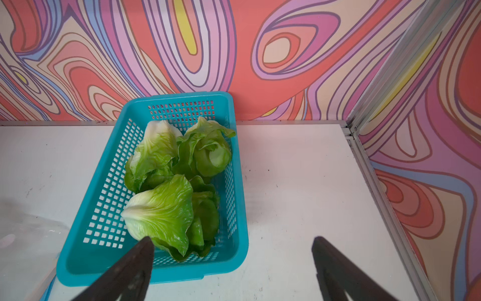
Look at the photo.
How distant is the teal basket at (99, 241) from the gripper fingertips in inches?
12.0in.
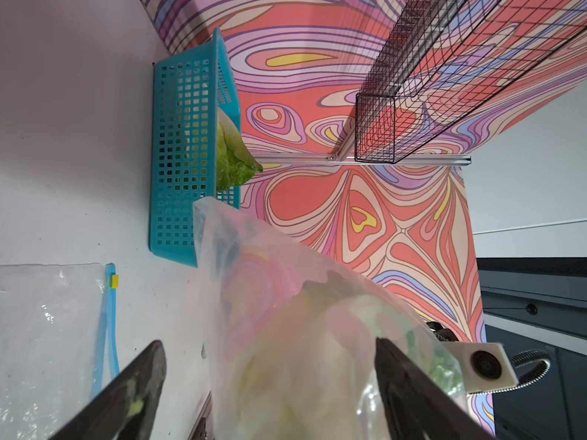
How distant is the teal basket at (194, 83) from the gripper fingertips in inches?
14.4in.
